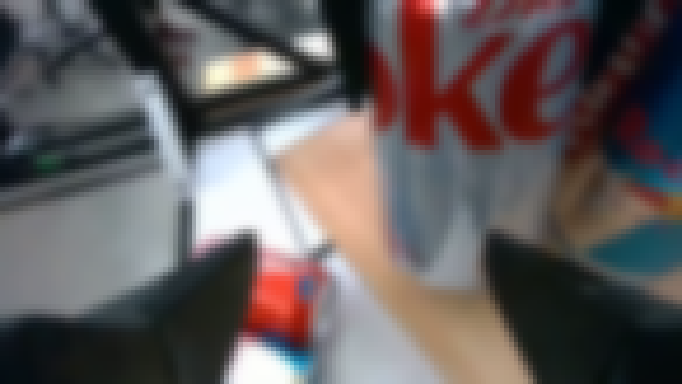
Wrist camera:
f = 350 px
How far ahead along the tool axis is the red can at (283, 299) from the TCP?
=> 12.0 centimetres.
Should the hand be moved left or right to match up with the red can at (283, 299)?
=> Left.
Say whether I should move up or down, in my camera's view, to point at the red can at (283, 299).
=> Down.
